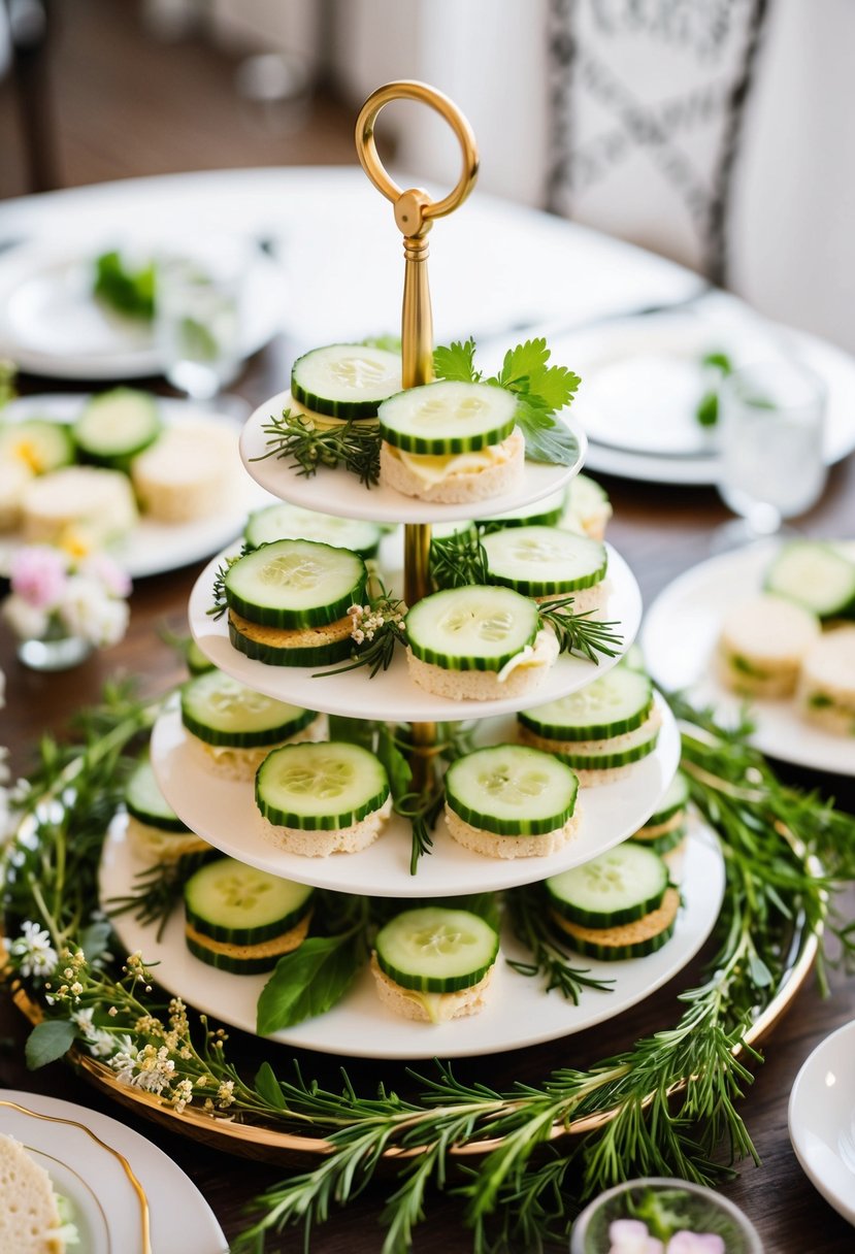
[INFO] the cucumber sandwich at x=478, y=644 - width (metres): 0.05
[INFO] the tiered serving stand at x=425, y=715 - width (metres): 0.19
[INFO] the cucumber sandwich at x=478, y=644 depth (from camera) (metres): 0.76
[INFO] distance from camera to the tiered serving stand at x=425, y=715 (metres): 0.76
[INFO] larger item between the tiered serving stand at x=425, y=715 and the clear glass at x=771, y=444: tiered serving stand
